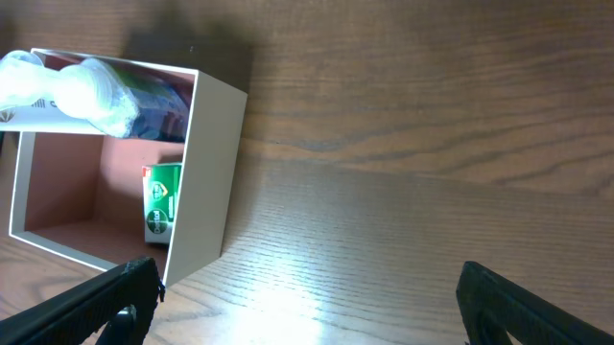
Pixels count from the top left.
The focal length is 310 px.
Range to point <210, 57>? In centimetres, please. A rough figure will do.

35 cm.

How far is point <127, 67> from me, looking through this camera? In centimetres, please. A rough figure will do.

28 cm.

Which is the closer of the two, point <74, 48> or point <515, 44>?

Point <515, 44>.

